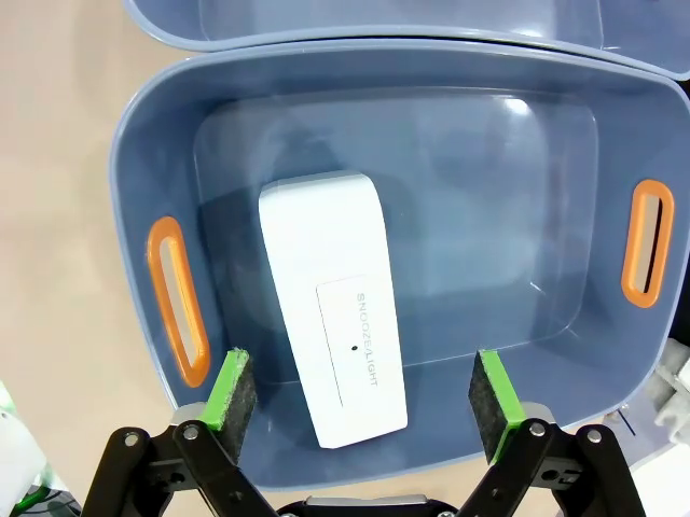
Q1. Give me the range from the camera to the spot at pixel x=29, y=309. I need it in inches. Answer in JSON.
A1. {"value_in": 8.9}

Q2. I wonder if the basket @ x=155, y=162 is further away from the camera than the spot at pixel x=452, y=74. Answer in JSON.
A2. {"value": false}

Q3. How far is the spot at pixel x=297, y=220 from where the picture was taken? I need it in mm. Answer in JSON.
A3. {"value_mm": 144}

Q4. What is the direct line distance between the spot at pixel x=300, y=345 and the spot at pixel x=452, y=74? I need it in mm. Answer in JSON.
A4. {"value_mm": 145}

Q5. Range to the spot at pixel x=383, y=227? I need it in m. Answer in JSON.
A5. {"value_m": 0.150}

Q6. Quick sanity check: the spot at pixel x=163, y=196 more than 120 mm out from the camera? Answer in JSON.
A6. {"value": true}

